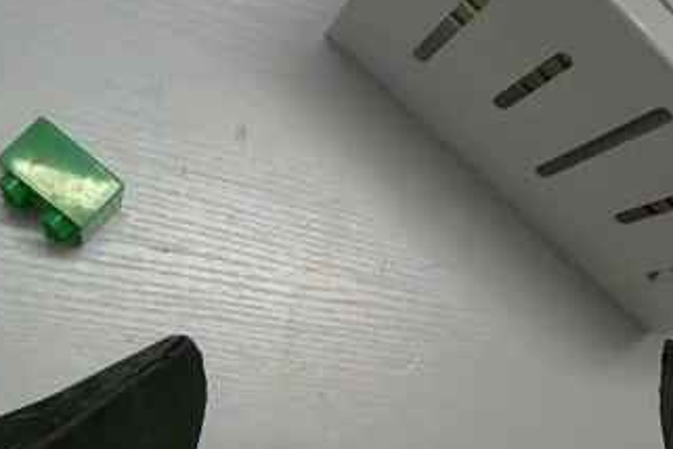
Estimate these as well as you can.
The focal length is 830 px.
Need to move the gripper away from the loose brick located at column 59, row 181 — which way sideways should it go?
right
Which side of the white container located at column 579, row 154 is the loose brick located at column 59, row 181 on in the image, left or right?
left
